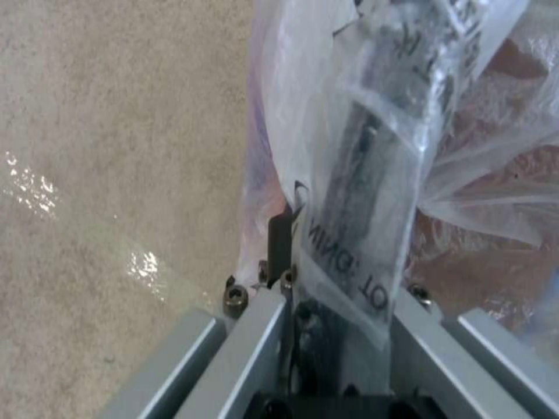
Prompt: Report the depth value at pixel (170, 287).
Response: 460 mm

Prompt: In this picture, how far from the camera is pixel (197, 102)?
Response: 447 mm

Prompt: How far back from the lens is pixel (149, 276)?
Response: 456 mm

Prompt: Determine whether pixel (220, 67) is positioned at a distance of less than 1000 mm from the camera. Return a boolean.
Response: true

Prompt: the depth at pixel (195, 268)?
Response: 463 mm

